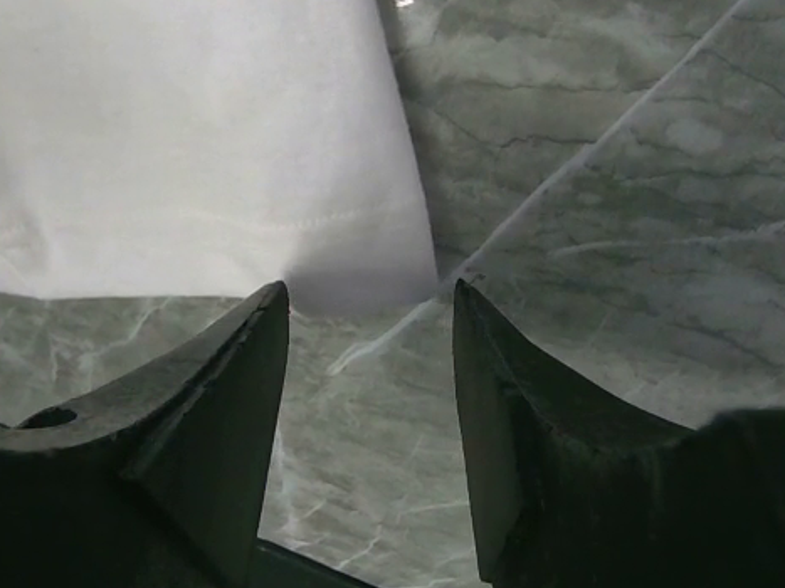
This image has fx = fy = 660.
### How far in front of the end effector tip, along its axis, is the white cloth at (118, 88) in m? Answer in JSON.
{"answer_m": 0.038}

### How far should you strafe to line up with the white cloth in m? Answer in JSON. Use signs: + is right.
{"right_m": -0.058}

